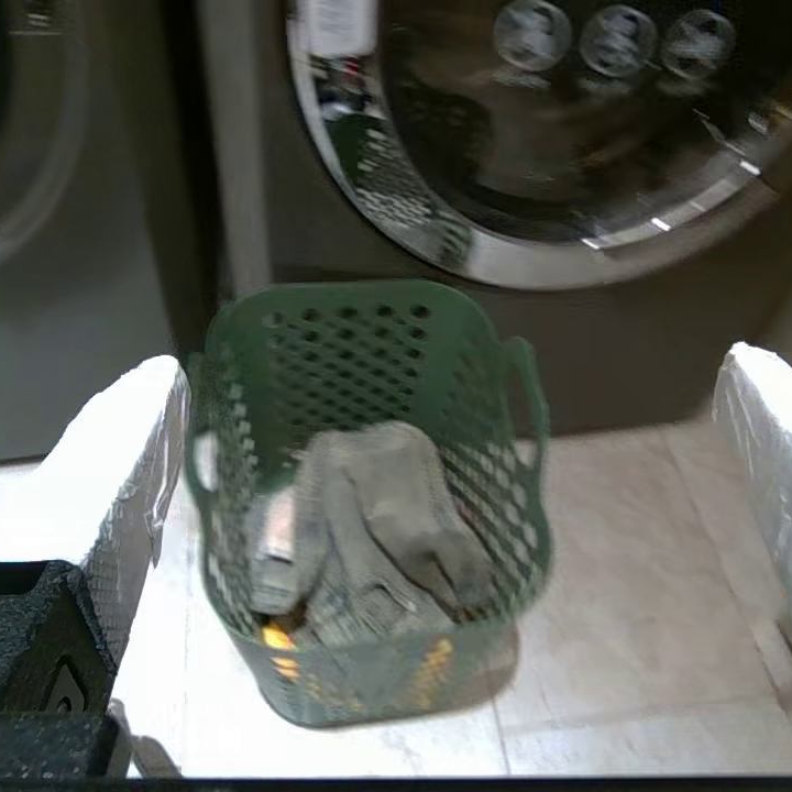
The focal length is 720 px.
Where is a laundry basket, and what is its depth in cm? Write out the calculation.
Pixel: (336, 355)
Opposite edges: (360, 283), (379, 718)
Span in pixels = sqrt((379 - 360)^2 + (718 - 283)^2) = 435 px
Real span: about 45.3 cm
Distance from the camera = focal length * real span / span in pixels = 720 * 45.3 / 435 = 75.0 cm
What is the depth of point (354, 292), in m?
0.765
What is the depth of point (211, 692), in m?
0.778
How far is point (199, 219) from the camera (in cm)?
75.7
